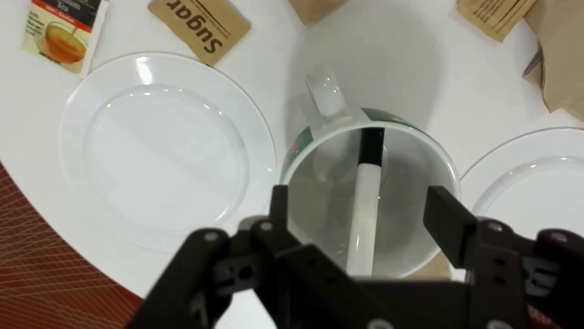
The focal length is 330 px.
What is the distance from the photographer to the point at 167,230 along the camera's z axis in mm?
321

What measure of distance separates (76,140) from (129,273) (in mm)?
146

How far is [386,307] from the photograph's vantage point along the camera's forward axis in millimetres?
76

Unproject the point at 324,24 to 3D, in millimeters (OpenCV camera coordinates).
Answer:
(23, -109, 259)

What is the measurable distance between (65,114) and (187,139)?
10.2cm

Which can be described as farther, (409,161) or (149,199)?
(149,199)

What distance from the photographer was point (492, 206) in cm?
31.7

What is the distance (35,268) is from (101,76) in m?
0.612

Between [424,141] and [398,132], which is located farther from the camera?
[398,132]

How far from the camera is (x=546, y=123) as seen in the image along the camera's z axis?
0.293m

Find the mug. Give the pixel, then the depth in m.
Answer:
[410, 183], 0.275 m

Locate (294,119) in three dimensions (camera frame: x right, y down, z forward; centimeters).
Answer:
(0.0, -4.0, 28.6)

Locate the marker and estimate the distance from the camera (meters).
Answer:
(366, 197), 0.245 meters

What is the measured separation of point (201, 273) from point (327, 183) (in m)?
0.218

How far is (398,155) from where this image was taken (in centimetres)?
27.8

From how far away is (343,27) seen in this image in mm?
260

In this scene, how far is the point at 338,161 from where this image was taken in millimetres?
298

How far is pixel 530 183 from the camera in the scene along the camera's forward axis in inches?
12.19
